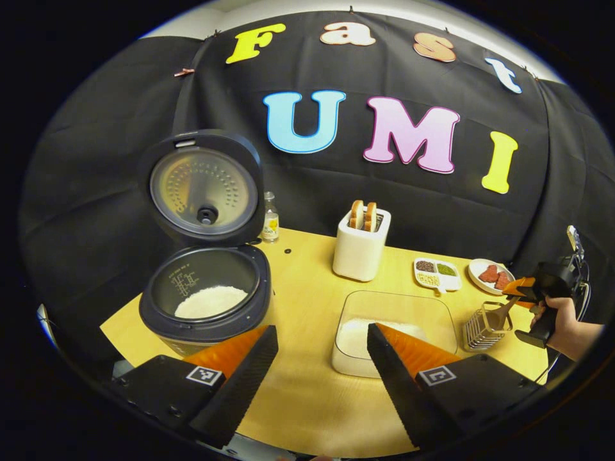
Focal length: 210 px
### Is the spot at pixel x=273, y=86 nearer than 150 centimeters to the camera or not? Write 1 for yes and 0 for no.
1

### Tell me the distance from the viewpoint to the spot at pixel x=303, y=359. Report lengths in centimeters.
Approximately 31.6 centimeters

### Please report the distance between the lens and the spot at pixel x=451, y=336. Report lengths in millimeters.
Approximately 307 millimeters

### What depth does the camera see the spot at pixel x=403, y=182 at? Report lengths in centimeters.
Approximately 69.3 centimeters

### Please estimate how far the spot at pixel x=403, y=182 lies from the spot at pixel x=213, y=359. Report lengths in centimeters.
Approximately 79.3 centimeters

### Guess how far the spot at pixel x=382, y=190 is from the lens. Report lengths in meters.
Approximately 0.731 meters

